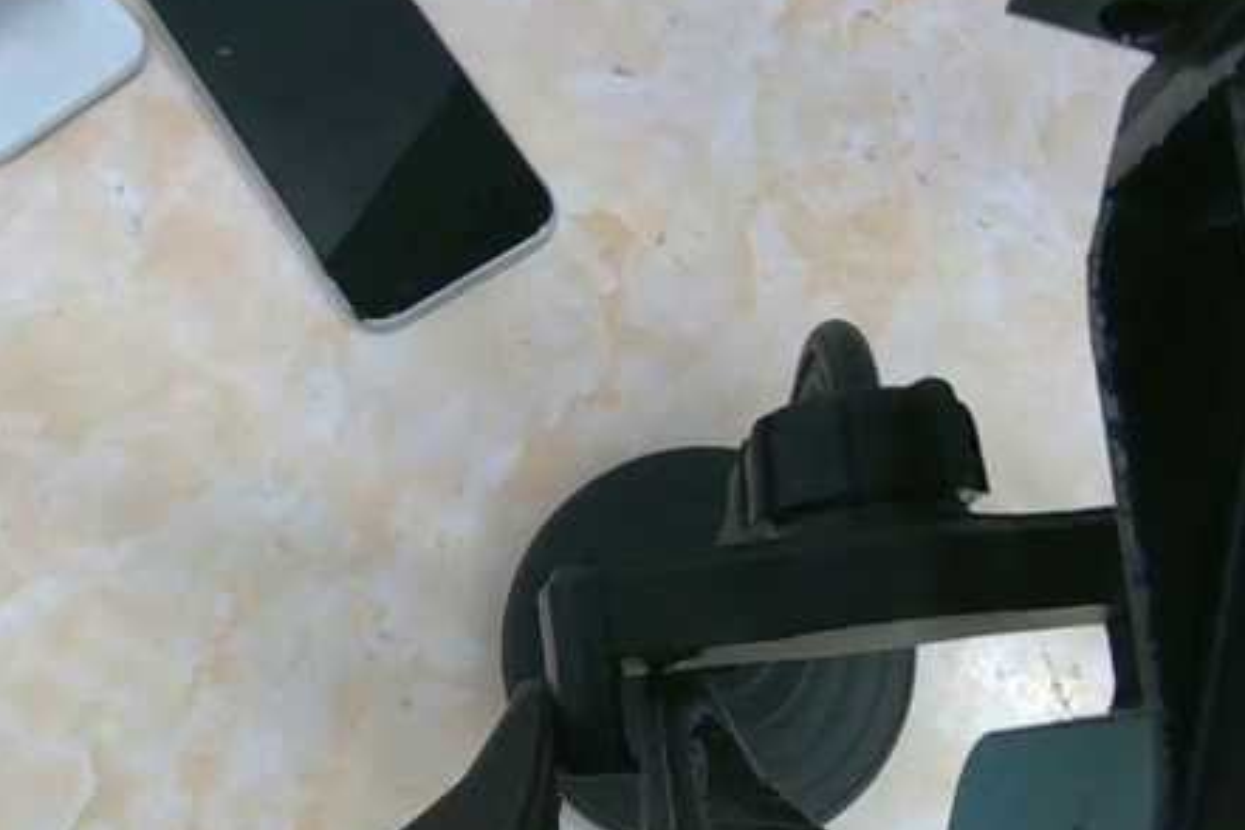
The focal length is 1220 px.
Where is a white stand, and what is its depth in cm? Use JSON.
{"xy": [12, 46], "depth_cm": 37.1}
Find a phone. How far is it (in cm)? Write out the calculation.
Position in the image: (393, 173)
Endpoints: (251, 165), (437, 37)
Apparent span = √((437 − 251)² + (165 − 37)²) = 226 px
Physical span ≈ 7.0 cm
Distance from the camera = focal length × physical span / apparent span = 1220 × 7.0 / 226 = 37.8 cm
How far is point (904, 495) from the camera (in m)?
0.14
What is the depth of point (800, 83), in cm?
39.0
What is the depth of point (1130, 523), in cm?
10.3
